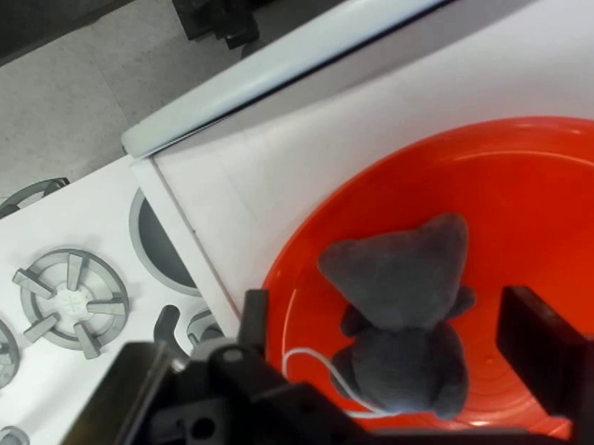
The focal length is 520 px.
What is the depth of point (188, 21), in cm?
89.5
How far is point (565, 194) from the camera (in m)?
0.175
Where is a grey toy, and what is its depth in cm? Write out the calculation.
Pixel: (392, 270)
Endpoints: (390, 233), (415, 412)
Apparent size = √((415 - 390)² + (412 - 233)²) = 181 px
Real size ≈ 5.6 cm
Distance from the camera = focal length × real size / apparent size = 520 × 5.6 / 181 = 16.1 cm
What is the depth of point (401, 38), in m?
0.172
